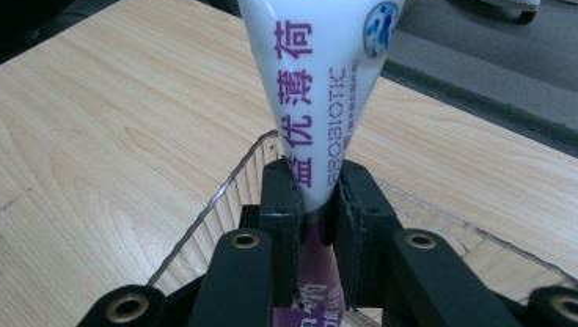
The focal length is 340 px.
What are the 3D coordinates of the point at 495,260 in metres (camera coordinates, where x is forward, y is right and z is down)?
(0.110, 0.066, 0.031)

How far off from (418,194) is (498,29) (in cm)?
149.3

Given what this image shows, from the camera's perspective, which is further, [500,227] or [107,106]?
[107,106]

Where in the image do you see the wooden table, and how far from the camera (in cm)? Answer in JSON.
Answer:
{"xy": [90, 126], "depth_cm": 27.9}

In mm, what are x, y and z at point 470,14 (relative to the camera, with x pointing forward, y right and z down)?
(1459, 770, -631)

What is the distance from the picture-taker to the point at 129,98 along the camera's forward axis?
298 mm

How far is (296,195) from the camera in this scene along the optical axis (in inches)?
3.38

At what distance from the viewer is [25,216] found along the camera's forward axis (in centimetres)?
23.0

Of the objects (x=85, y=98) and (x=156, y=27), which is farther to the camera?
(x=156, y=27)

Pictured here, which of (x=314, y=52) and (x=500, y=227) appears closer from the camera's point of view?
(x=314, y=52)

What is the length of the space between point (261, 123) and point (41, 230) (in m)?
0.175

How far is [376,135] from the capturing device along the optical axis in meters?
0.285

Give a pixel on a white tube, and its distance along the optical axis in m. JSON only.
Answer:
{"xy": [319, 77], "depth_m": 0.072}

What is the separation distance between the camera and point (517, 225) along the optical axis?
24.1cm

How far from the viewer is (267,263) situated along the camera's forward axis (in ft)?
0.208

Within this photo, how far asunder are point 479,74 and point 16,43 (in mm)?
1656

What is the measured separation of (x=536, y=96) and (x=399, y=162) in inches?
47.67

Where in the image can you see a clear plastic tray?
[215, 203]

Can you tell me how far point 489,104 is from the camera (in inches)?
45.44

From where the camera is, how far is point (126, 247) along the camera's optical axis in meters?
0.220
